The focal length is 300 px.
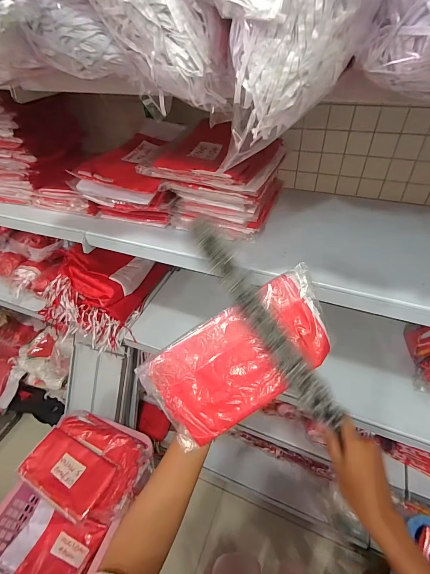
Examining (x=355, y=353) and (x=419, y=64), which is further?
(x=355, y=353)

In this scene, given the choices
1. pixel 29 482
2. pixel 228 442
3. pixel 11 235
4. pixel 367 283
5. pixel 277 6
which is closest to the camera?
pixel 277 6

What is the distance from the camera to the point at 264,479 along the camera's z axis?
1.19m

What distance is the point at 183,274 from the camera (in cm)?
102.2

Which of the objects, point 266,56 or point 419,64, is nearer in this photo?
point 419,64

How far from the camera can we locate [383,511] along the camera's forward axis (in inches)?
14.11

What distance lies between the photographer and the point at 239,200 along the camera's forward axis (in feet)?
1.78

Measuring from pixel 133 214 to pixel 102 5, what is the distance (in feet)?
1.26

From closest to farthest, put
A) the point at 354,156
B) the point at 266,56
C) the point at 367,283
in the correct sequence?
the point at 266,56
the point at 367,283
the point at 354,156

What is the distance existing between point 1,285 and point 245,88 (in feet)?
3.74

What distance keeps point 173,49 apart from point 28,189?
636mm

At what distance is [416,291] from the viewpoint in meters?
0.48

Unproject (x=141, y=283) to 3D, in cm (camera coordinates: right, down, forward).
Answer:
(-23.3, -1.1, 93.4)

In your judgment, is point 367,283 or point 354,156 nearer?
point 367,283

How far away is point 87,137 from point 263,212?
621mm

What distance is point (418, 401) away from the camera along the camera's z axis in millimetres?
692

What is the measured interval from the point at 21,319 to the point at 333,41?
60.13 inches

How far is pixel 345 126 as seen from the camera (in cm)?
64.8

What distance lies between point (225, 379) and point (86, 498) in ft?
1.93

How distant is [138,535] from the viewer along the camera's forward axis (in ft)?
1.17

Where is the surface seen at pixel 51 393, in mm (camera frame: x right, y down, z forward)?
(-725, 471, 1310)

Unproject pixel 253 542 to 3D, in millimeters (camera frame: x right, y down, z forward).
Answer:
(145, 968, 1122)

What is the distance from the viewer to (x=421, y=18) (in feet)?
0.63
